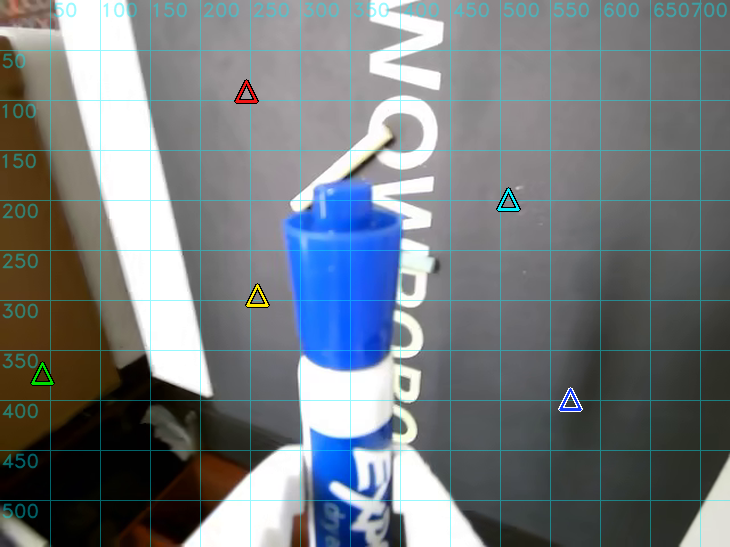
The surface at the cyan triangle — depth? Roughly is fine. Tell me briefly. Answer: Maybe 21 cm.
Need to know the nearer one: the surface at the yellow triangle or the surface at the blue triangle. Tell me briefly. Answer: Closer: the surface at the blue triangle
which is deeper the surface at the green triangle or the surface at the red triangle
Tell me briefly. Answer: That would be the surface at the green triangle.
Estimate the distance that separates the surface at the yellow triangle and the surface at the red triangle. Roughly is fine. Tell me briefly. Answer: 15 cm or so.
